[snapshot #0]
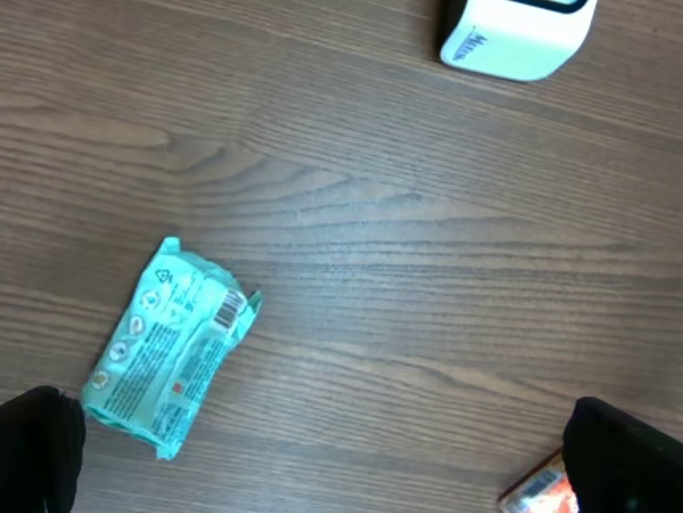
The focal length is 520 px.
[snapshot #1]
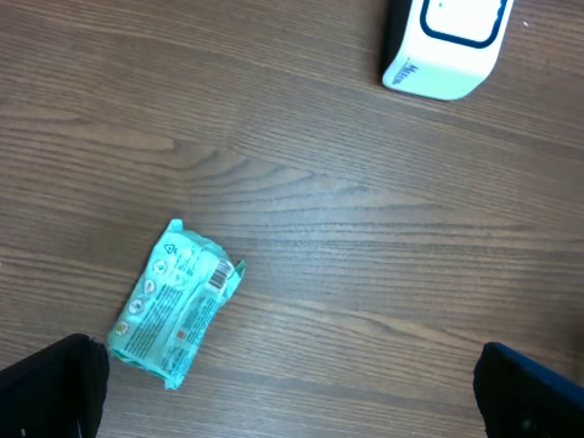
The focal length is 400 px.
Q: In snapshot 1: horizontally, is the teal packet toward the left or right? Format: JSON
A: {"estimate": "left"}
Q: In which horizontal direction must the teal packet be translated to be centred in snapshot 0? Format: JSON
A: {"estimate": "right"}
